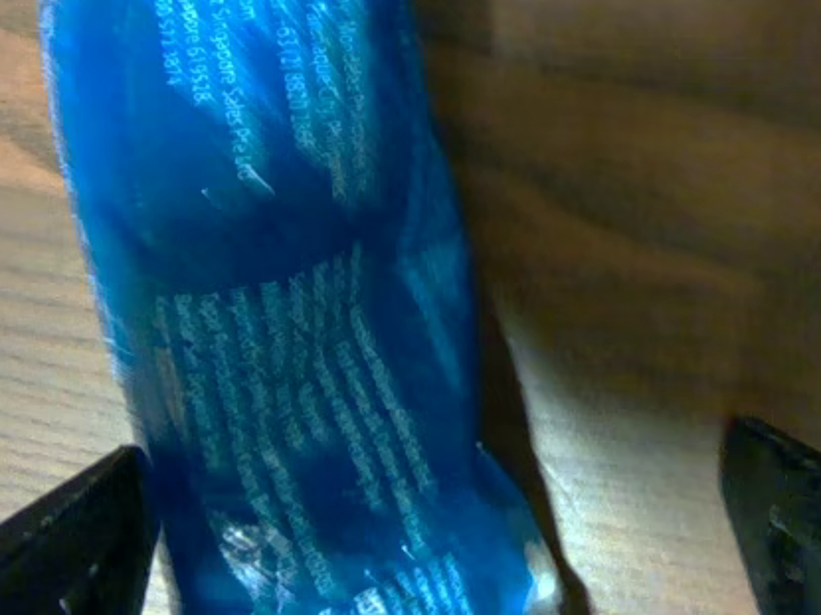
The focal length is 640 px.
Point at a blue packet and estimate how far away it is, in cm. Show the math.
Pixel: (258, 173)
Edges: (99, 308), (460, 218)
Size in pixels = sqrt((460 - 99)^2 + (308 - 218)^2) = 372 px
Physical size: about 4.9 cm
Depth = focal length * physical size / size in pixels = 640 * 4.9 / 372 = 8.4 cm
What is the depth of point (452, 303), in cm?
8.9
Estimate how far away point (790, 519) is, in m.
0.077
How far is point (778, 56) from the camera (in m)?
0.085
